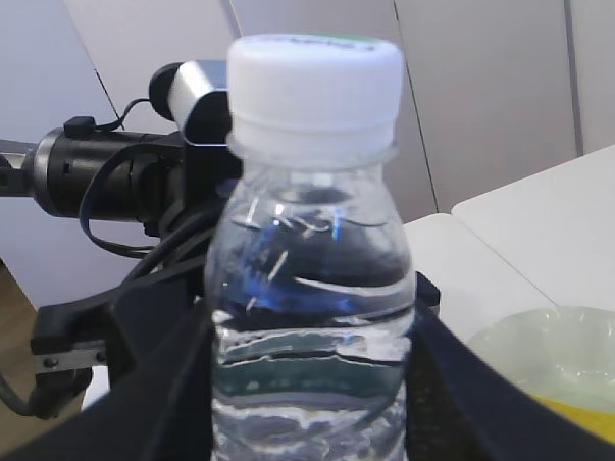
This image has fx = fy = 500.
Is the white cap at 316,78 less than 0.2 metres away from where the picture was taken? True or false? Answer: True.
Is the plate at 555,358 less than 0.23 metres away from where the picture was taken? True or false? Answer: False.
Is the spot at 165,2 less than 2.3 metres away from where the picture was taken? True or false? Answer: True.
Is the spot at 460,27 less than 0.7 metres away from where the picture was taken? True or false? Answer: False.
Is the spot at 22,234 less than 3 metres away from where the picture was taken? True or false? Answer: True.
